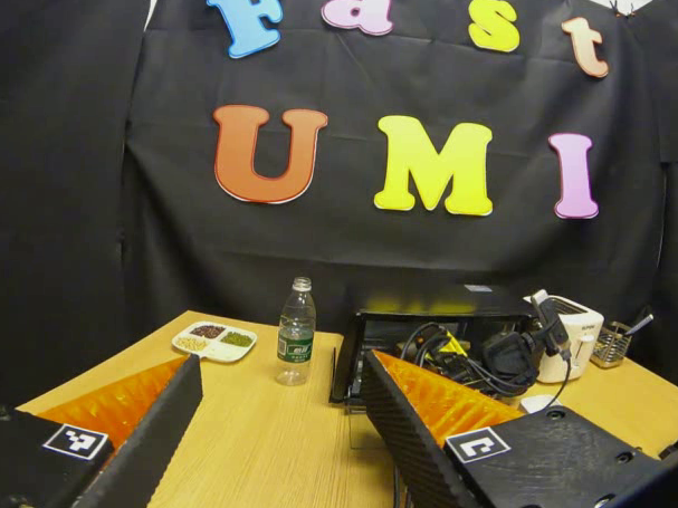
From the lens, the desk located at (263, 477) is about 13.2 inches away.
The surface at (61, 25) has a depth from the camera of 17.6 inches.
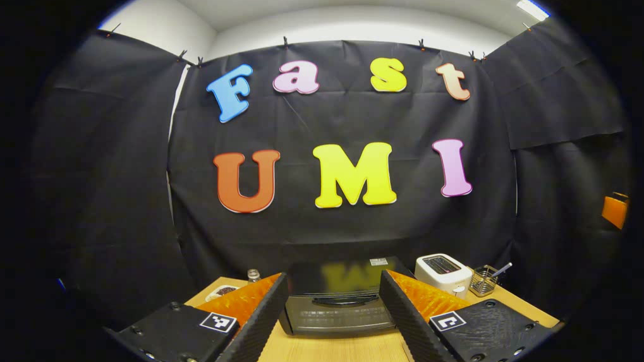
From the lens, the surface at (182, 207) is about 29.2 inches away.
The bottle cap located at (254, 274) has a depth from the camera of 16.5 inches.
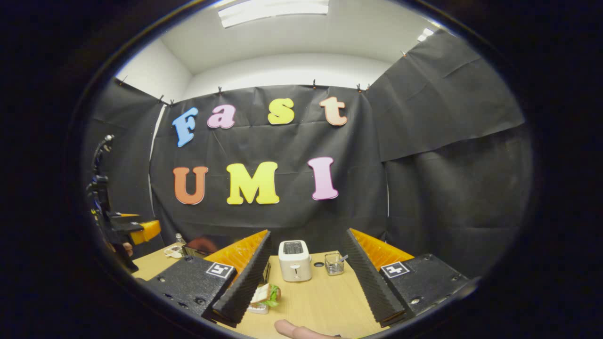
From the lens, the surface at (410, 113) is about 24.0 inches away.
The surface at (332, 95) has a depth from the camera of 40.5 inches.
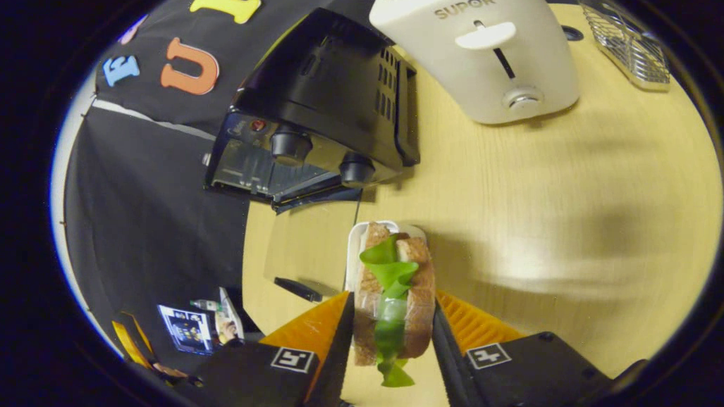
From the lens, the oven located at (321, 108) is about 6.1 inches away.
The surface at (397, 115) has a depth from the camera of 8.8 inches.
